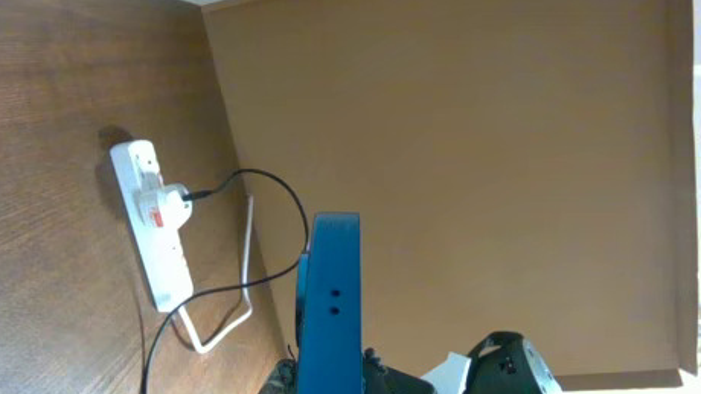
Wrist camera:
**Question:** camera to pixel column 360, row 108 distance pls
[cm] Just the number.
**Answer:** 88.9

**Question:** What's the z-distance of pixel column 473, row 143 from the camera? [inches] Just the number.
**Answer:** 34.3

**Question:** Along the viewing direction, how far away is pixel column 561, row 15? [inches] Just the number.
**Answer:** 31.4

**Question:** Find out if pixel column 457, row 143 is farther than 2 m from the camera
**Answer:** no

